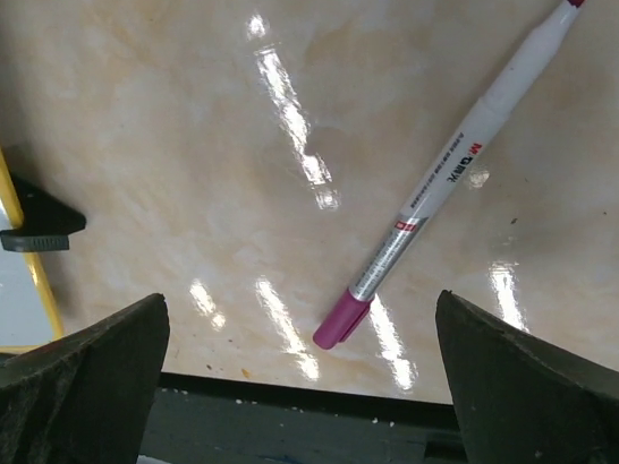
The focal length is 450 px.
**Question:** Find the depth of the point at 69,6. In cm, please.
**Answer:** 16.9 cm.

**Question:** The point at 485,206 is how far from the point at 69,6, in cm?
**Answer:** ~17.0 cm

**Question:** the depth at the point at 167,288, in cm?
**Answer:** It's about 25.9 cm away.

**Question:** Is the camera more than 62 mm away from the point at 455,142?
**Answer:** yes

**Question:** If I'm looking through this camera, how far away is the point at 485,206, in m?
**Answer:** Approximately 0.148 m.

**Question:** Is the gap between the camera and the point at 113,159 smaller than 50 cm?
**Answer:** yes

